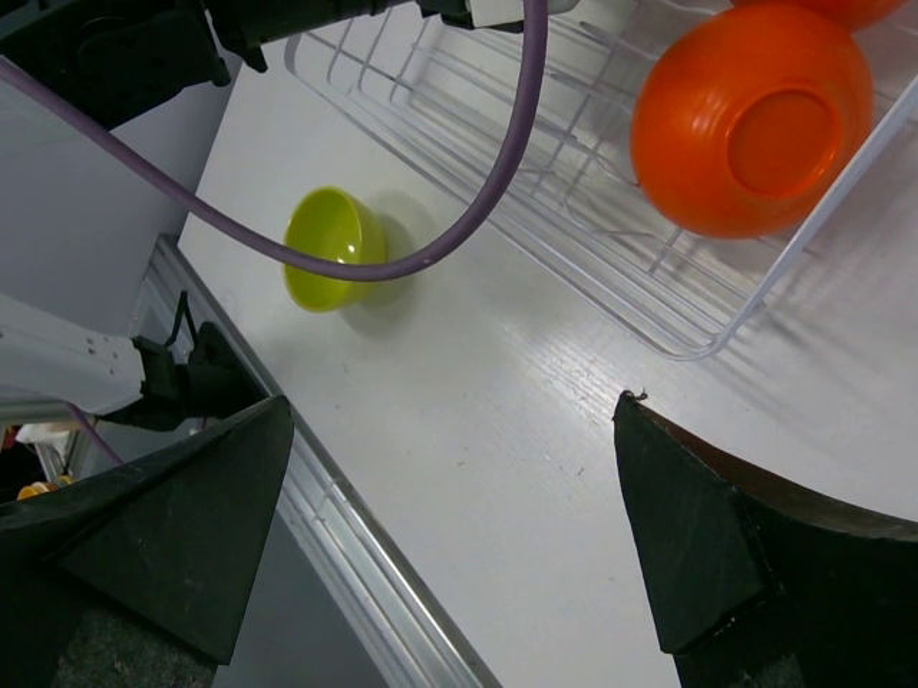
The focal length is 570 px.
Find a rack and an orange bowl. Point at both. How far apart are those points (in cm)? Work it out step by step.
Rack: pixel (428, 86), depth ~ 50.5 cm
Orange bowl: pixel (753, 111), depth ~ 23.5 cm
Difference in the image plane ~ 20.5 cm
Depth difference = 50.5 - 23.5 = 27.0 cm
Distance = sqrt(difference in the image plane**2 + depth difference**2) = sqrt(20.5**2 + 27.0**2) = 33.9 cm
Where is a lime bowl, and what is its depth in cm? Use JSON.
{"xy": [333, 228], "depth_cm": 53.7}
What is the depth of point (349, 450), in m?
0.553
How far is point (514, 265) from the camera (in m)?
0.443
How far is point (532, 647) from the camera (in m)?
0.421
